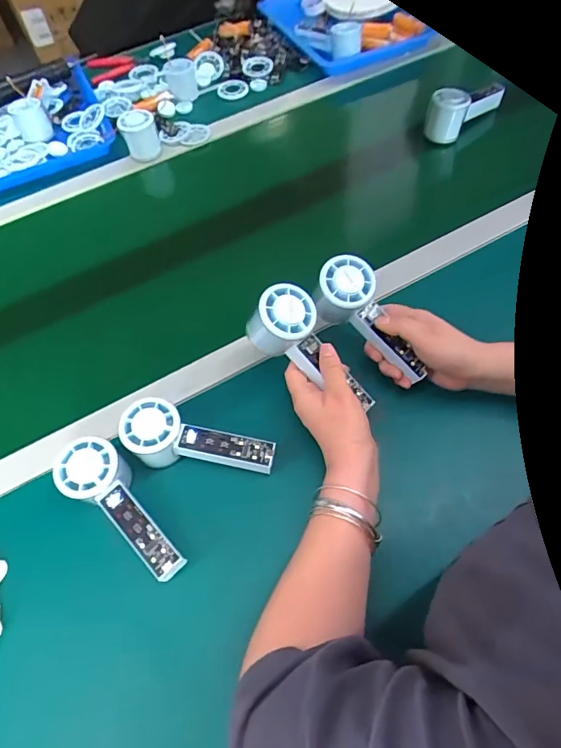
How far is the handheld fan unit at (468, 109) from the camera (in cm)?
74.7
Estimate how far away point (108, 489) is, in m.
0.393
